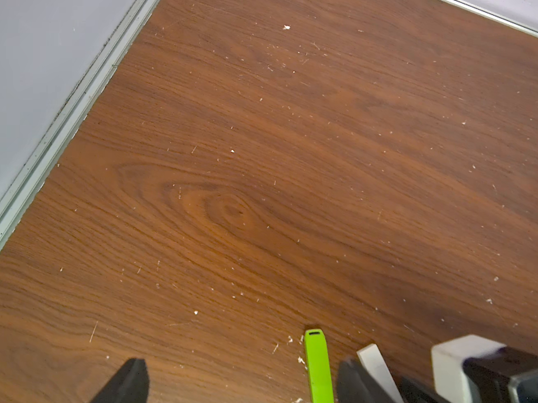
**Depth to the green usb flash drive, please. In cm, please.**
roughly 24.0 cm

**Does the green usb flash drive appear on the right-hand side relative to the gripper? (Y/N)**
Y

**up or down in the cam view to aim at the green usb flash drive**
down

